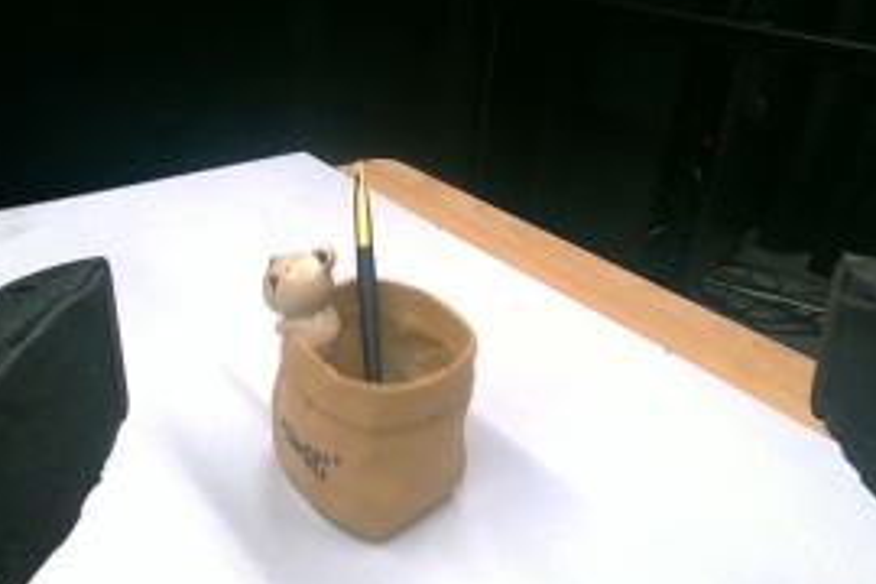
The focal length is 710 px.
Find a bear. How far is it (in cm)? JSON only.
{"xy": [300, 283], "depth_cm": 26.2}
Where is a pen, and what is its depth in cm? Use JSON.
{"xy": [365, 277], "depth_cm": 27.8}
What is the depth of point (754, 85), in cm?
139.9
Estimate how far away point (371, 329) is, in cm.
27.9
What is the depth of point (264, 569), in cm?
26.4
